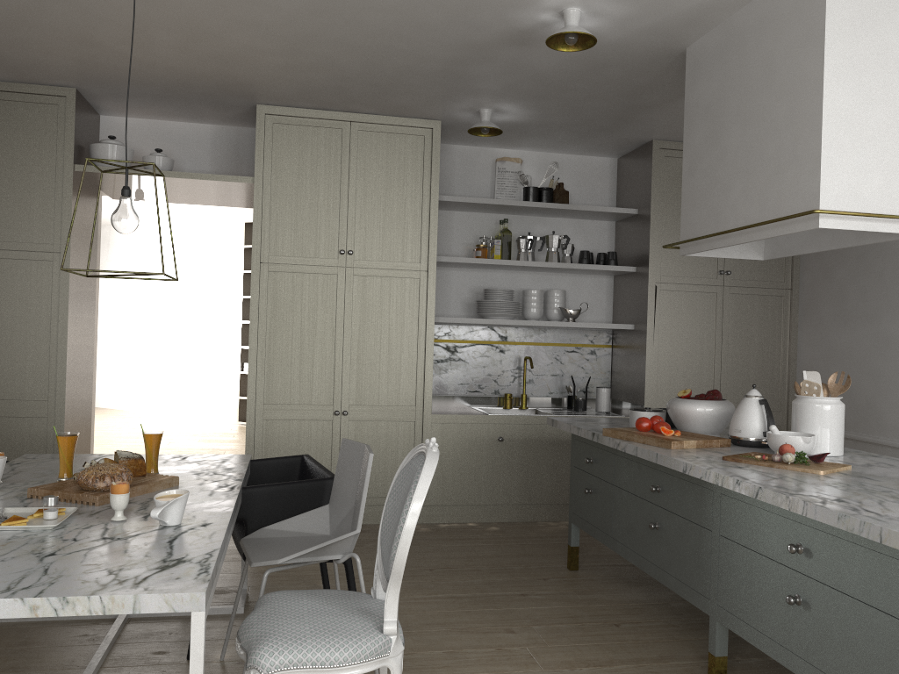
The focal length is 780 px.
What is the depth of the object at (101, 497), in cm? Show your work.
Edges: (28, 497), (179, 486)
Actual size ≈ 47.7 cm
Size in pixels = √((179 - 28)² + (497 - 486)²) = 151 px
Depth = focal length · actual size / size in pixels = 780 · 47.7 / 151 = 246.4 cm
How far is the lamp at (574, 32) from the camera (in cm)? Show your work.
Edges: (545, 40), (597, 40)
Actual size ≈ 19.9 cm
Size in pixels = 597 - 545 = 52 px
Depth = focal length · actual size / size in pixels = 780 · 19.9 / 52 = 298.5 cm
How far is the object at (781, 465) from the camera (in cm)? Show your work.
Edges: (724, 456), (845, 470)
Actual size ≈ 39.7 cm
Size in pixels = √((845 - 724)² + (470 - 456)²) = 122 px
Depth = focal length · actual size / size in pixels = 780 · 39.7 / 122 = 253.8 cm
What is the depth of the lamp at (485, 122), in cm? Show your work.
Edges: (467, 130), (502, 130)
Actual size ≈ 19.4 cm
Size in pixels = 502 - 467 = 35 px
Depth = focal length · actual size / size in pixels = 780 · 19.4 / 35 = 432.3 cm
